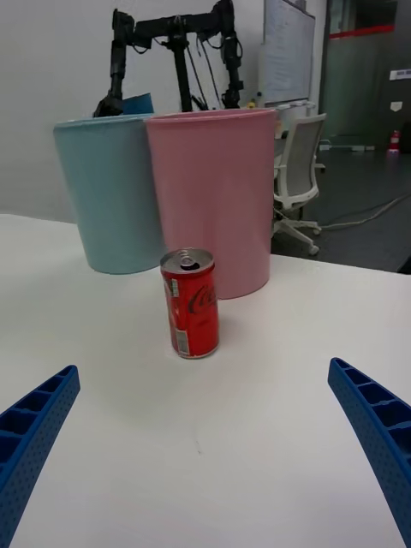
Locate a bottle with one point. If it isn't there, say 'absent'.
absent
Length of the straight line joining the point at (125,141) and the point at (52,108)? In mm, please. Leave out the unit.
1500
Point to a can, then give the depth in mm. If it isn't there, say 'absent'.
(190,314), 319 millimetres
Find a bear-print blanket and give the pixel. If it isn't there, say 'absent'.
absent
